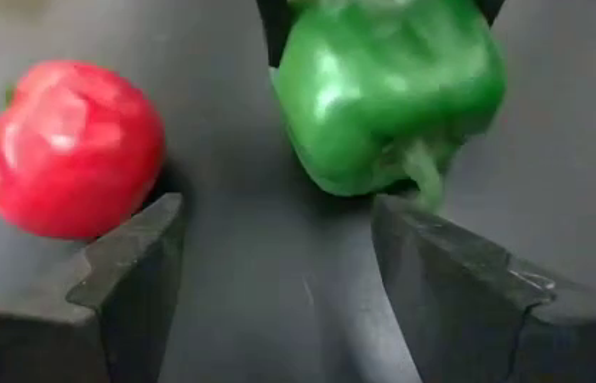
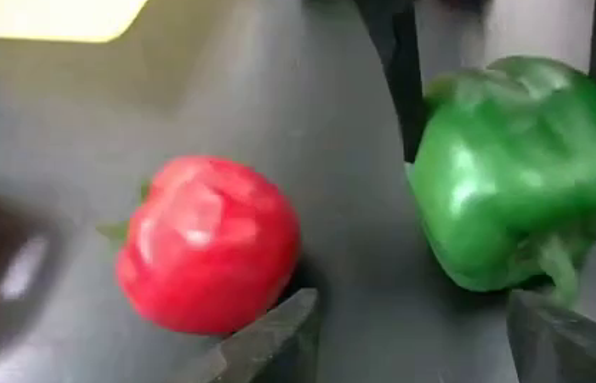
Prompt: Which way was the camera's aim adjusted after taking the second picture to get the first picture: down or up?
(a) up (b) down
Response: (b)

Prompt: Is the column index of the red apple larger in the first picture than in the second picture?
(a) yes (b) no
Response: (b)

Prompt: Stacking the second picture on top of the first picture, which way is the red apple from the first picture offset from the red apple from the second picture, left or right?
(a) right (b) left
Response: (b)

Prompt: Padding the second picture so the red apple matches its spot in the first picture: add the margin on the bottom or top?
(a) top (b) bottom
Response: (b)

